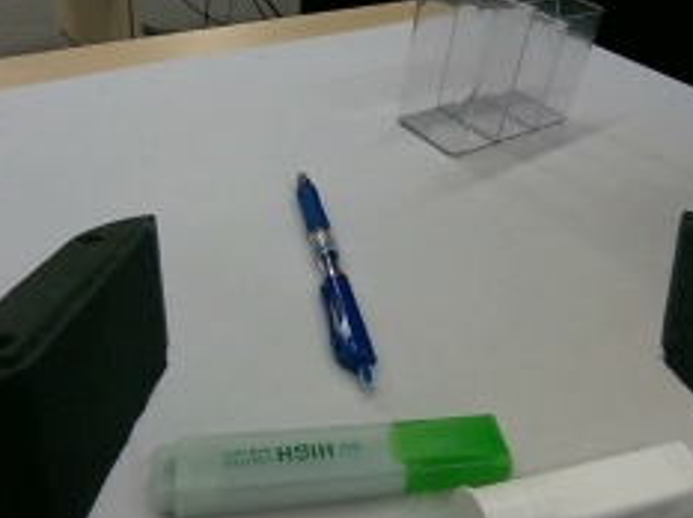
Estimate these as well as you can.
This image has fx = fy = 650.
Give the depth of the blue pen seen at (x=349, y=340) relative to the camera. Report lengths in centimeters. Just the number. 26.8
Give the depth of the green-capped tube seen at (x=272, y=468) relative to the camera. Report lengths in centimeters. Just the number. 20.8
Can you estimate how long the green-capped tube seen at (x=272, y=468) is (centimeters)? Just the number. 12.1
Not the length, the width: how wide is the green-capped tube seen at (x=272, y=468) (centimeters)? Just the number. 2.3
